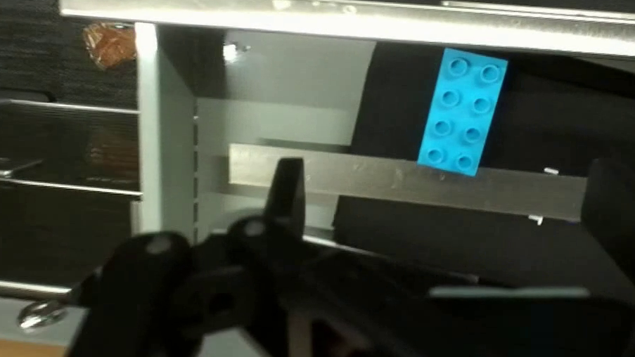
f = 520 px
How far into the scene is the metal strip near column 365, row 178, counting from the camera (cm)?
~31.5 cm
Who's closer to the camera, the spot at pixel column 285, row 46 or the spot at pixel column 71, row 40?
the spot at pixel column 285, row 46
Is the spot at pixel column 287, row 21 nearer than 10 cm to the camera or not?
no
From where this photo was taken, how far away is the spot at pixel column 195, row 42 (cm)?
~33.5 cm
